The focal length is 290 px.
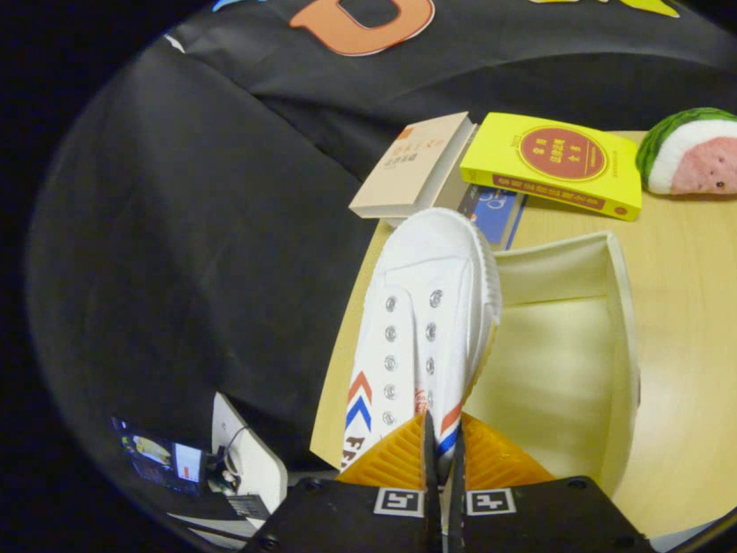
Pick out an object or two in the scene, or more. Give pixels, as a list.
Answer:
- white canvas sneaker (417,335)
- tabletop (727,264)
- wooden counter (727,318)
- open white storage box (616,335)

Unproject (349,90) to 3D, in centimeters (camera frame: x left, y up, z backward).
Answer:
(10.2, 58.1, -62.6)

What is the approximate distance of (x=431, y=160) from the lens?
44.7 centimetres

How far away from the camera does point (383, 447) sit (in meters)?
0.099

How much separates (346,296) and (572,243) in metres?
0.919

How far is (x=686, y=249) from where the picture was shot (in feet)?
0.616

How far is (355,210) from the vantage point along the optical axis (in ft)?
1.765

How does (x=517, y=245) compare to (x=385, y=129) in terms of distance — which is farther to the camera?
(x=385, y=129)

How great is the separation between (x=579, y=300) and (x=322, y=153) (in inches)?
36.38

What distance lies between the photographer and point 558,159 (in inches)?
12.42

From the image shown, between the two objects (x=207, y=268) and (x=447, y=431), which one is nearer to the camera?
(x=447, y=431)

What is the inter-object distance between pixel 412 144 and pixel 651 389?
61.9 centimetres

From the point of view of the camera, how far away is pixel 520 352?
0.302 meters

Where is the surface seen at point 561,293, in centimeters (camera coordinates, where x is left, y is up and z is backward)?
(-20.5, -2.0, -25.5)

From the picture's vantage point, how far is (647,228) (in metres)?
0.242

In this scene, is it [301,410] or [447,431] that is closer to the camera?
[447,431]

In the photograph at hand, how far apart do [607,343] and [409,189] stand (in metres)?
0.382

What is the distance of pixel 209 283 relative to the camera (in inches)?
30.42
